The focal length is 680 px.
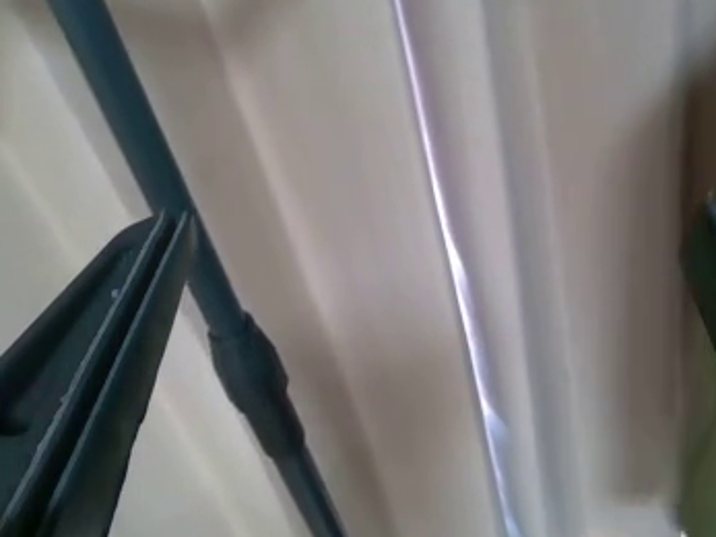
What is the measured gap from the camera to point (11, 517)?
3.38 inches

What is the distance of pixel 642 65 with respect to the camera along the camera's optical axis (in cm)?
49.1

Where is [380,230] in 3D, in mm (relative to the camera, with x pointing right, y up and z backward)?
(19, 31, -535)

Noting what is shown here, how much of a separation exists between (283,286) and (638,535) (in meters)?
0.67

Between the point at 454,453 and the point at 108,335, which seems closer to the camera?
the point at 108,335

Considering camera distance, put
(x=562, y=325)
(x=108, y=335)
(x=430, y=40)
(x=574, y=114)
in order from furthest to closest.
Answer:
1. (x=562, y=325)
2. (x=574, y=114)
3. (x=430, y=40)
4. (x=108, y=335)

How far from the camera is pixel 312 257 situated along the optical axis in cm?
58.4

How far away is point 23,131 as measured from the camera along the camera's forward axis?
0.45 metres

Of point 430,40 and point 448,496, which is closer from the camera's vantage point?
point 430,40

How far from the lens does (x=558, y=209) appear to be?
58.2 cm

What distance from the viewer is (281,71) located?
0.47m

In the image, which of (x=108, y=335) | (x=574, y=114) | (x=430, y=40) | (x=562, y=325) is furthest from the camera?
(x=562, y=325)

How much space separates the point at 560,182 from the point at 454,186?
12.9 centimetres

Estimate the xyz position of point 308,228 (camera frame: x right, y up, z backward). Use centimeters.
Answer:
(-4.0, 3.4, -56.3)

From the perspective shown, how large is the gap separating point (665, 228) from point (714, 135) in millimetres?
89

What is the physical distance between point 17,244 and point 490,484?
0.53 m

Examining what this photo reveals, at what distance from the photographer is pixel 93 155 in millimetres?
426

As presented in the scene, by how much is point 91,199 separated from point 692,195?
1.599ft

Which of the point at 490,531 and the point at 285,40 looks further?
the point at 490,531

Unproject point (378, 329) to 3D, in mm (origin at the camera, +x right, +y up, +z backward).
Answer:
(20, -55, -618)

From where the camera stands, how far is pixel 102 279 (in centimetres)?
12.8

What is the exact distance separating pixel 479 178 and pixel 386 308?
0.16 metres

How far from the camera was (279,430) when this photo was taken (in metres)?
0.37
